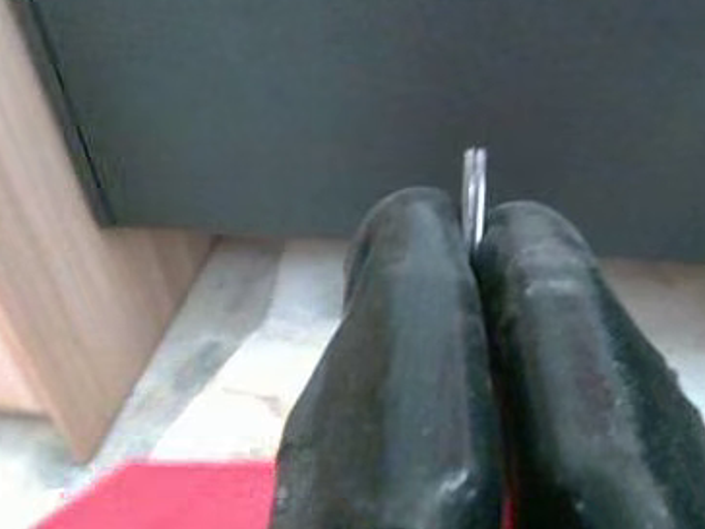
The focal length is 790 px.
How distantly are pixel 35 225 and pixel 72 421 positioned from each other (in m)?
0.215

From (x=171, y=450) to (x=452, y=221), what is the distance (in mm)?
865

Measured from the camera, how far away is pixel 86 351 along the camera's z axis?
86.8 centimetres

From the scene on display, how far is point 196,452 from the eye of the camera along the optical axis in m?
0.890

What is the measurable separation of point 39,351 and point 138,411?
18.0 cm

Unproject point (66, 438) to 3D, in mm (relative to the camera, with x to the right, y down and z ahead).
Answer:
(-300, 184, 859)

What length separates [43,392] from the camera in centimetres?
81.6

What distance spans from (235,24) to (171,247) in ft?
1.329

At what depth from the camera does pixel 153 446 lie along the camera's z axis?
90.1 cm

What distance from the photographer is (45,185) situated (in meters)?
0.790

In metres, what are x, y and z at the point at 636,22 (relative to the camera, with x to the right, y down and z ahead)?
(0.228, -0.195, 0.611)

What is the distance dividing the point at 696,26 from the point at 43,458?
79.7 cm

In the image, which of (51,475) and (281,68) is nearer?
(281,68)

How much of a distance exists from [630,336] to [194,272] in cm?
105.8

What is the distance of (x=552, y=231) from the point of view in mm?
80

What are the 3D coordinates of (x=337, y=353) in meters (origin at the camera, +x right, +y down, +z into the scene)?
(-0.001, 0.008, 0.068)

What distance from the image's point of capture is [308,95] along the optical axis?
28.34 inches

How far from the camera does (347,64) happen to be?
692 mm

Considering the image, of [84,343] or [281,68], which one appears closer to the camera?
[281,68]

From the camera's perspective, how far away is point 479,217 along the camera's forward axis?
88 mm
